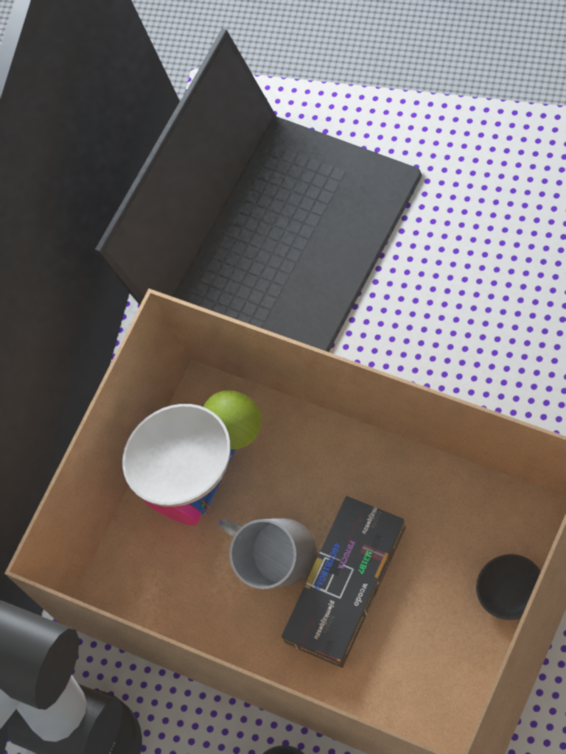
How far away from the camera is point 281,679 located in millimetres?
2573

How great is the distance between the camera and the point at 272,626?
2602 mm

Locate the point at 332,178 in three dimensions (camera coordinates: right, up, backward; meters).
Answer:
(0.068, 0.273, -2.822)

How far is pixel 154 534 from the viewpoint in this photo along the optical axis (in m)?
2.682

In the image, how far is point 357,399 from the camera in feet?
8.538

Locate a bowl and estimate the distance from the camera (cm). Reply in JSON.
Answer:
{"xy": [507, 585], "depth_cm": 255.8}

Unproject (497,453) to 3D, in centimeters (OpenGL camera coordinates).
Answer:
(26.7, -9.5, -255.2)

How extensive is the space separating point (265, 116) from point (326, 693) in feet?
2.677

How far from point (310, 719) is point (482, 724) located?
253mm

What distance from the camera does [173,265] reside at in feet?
9.084

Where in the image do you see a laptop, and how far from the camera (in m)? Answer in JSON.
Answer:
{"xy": [255, 210], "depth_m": 2.825}

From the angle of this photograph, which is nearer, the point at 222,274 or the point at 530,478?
the point at 530,478

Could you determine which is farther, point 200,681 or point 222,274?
point 222,274

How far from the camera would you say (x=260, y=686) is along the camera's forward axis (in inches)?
94.35

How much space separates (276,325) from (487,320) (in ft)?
0.924

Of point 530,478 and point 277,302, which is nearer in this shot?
point 530,478

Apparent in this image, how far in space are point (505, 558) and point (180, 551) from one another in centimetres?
42.5

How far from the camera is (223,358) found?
2698mm

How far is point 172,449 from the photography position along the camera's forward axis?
2.588 meters
